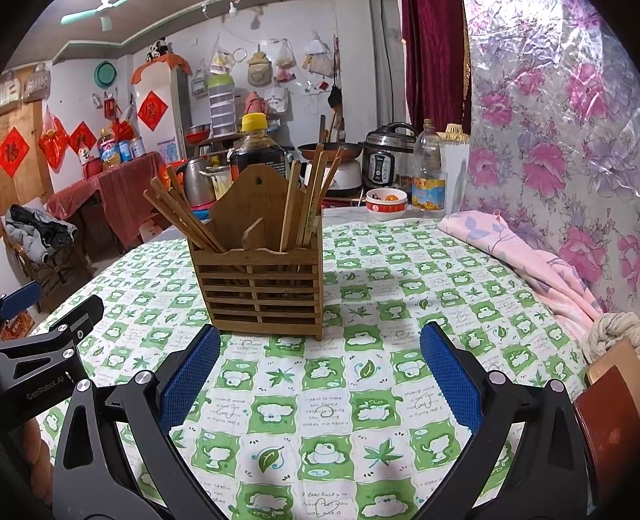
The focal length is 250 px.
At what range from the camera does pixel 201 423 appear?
174 mm

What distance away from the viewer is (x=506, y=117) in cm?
36.5

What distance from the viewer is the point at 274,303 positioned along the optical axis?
0.866ft

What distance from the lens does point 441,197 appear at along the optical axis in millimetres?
638

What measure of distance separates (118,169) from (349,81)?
2010 mm

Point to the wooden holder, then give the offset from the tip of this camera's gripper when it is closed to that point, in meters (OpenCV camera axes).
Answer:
(261,289), offset (-0.065, -0.001, 0.129)

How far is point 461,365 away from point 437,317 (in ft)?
0.813

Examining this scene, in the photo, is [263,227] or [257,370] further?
[263,227]

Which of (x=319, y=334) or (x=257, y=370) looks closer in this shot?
(x=257, y=370)

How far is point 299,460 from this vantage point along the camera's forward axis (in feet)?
0.487

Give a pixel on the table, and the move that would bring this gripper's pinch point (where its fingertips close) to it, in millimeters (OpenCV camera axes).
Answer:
(359, 380), offset (38, 87, 92)

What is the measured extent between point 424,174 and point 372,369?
23.20 inches

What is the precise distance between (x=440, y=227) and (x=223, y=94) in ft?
6.831

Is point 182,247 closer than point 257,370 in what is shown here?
No

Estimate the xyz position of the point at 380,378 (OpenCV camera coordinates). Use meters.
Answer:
(0.060, 0.123, 0.220)

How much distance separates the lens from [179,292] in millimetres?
381

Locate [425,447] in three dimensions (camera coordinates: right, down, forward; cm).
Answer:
(8.7, 15.9, 14.5)

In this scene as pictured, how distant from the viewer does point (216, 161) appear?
196.3cm

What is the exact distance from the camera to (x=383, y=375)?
224mm
